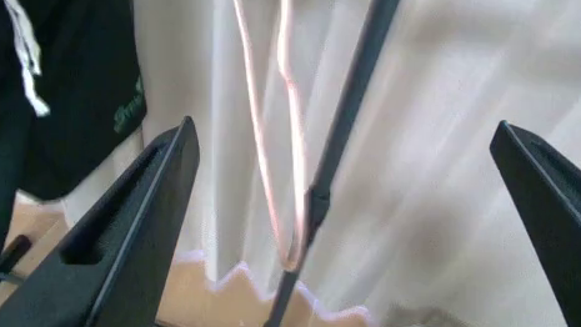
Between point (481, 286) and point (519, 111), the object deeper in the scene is point (481, 286).
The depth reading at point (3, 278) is 106.3cm.
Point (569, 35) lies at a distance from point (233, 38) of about 50.9cm.
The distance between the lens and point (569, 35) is 51.0cm.
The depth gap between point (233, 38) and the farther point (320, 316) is 49.7cm.
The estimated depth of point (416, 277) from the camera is 101.7cm.
